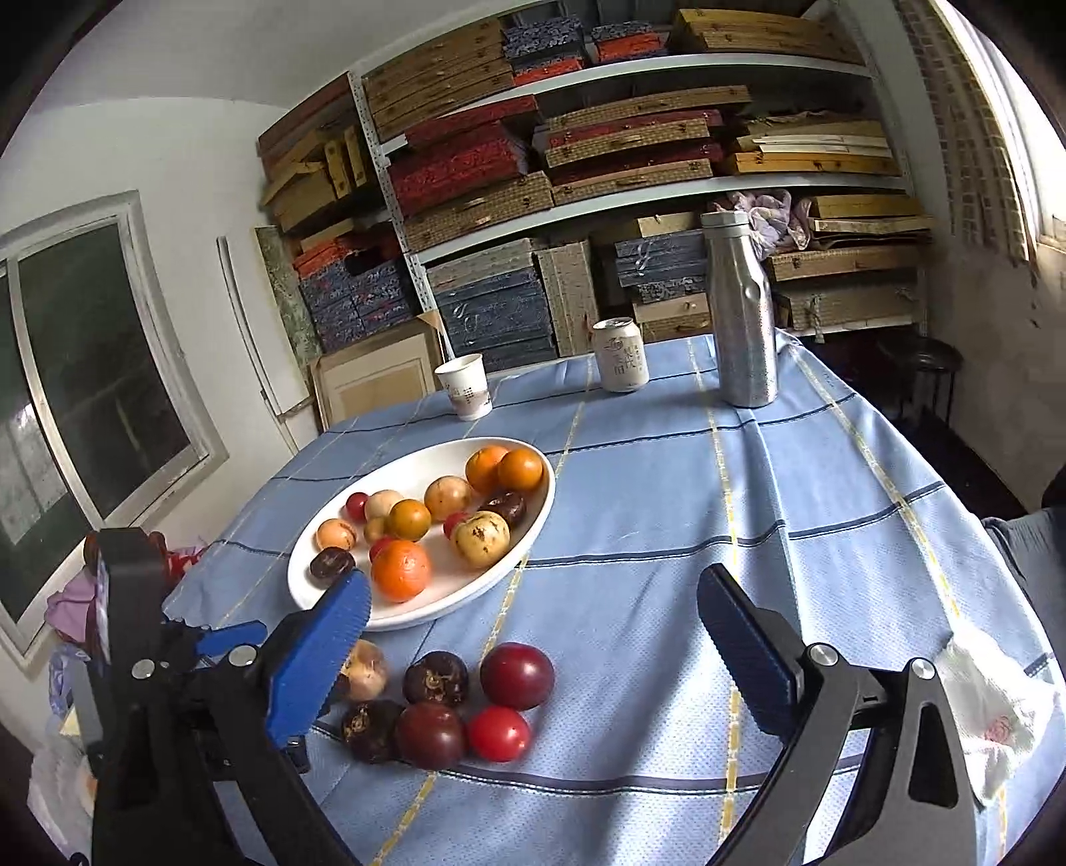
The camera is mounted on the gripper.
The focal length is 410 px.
Input: does moving the small orange fruit at (520,470) to the red tomato at (498,732) mean bringing it closer to the camera or farther from the camera?
Output: closer
Input: To get the red tomato at (498,732) over to the plate at (401,470), would it have to move closer to the camera or farther from the camera?
Output: farther
Input: What vertical direction in the picture is the small orange fruit at (520,470) from the red tomato at (498,732), up or down?
Output: up
Input: Based on the image, is the small orange fruit at (520,470) less than 20 millimeters across? Yes or no?
Output: no
Input: When the plate at (401,470) is moved to the red tomato at (498,732), is the motion up or down in the image?
Output: down
